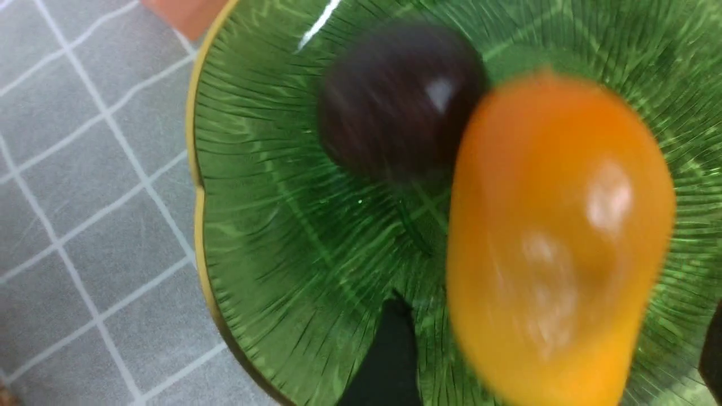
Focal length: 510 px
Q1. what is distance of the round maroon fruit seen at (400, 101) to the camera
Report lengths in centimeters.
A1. 16.3 centimeters.

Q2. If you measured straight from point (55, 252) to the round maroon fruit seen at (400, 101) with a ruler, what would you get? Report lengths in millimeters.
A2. 167 millimeters.

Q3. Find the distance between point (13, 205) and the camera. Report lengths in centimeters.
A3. 22.9 centimeters.

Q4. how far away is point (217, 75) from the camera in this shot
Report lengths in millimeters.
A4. 192 millimeters.

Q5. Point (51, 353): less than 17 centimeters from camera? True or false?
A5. False.

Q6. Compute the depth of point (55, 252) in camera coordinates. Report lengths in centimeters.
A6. 22.4 centimeters.

